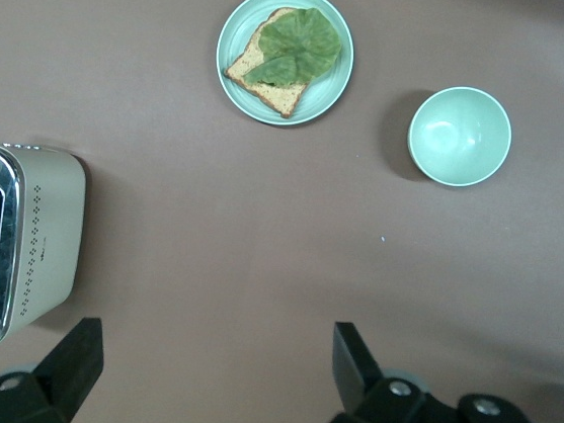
vertical end effector jog to the toaster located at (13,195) in wrist frame: up by 3.5 centimeters
tool tip to the toaster along axis: 29.5 centimeters
